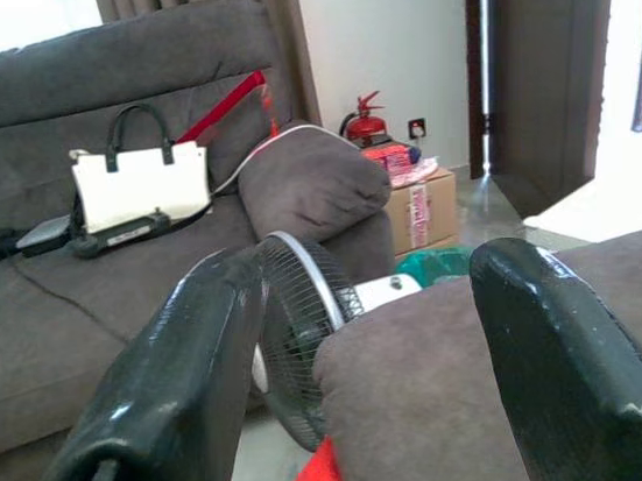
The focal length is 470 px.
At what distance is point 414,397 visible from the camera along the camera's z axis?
39.1 cm

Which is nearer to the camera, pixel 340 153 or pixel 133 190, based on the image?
pixel 340 153

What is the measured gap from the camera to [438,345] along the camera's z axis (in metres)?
0.424

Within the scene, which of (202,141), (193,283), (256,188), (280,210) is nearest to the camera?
(193,283)

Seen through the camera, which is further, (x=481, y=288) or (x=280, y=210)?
(x=280, y=210)

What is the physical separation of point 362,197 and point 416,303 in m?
0.424

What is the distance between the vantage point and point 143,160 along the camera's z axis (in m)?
1.127

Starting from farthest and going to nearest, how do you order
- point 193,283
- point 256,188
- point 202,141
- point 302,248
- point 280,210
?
1. point 202,141
2. point 256,188
3. point 280,210
4. point 302,248
5. point 193,283

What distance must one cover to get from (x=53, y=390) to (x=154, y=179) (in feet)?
1.610

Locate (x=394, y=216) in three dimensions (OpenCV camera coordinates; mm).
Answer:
(182, -62, 1160)

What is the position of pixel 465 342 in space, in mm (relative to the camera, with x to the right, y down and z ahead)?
(129, 91, 420)

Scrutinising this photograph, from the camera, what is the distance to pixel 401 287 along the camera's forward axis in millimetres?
775

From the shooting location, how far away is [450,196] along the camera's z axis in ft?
3.932

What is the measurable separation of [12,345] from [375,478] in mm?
770

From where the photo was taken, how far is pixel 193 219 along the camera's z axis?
43.13 inches

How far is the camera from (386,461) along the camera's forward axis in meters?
0.373

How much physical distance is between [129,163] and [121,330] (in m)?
0.433

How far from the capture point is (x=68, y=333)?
0.871 metres

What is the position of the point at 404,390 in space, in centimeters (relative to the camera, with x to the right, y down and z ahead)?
(7.0, 12.6, 39.7)

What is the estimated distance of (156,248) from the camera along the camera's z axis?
987 mm

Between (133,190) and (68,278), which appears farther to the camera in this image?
(133,190)

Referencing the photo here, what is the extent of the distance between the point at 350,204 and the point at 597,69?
0.727 meters

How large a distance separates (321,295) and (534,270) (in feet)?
1.750
